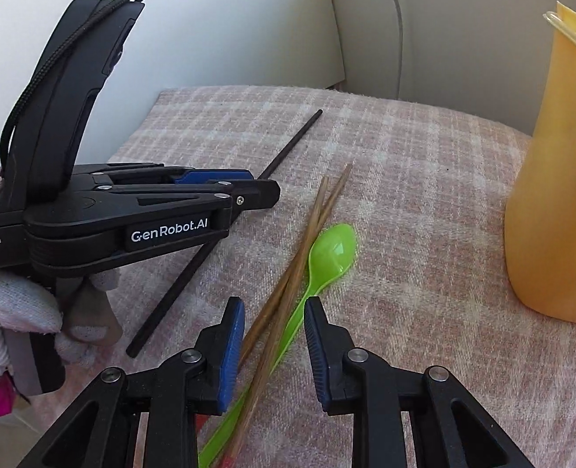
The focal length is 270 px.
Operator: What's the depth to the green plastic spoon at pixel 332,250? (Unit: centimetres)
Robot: I'd say 14.6 cm.
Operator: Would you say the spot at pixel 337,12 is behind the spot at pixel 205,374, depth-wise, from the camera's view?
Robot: Yes.
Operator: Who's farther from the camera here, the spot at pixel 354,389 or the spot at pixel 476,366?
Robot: The spot at pixel 476,366, I'd say.
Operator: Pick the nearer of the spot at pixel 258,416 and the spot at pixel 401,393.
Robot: The spot at pixel 401,393, by the look of it.
